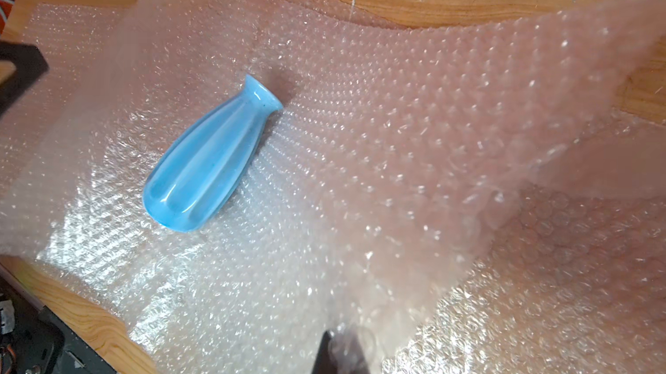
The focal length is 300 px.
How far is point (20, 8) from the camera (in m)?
0.449
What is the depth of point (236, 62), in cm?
29.5
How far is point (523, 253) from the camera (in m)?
0.187
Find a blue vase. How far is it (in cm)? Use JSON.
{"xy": [195, 176], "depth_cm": 23.0}
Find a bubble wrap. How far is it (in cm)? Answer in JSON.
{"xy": [227, 299], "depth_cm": 23.3}
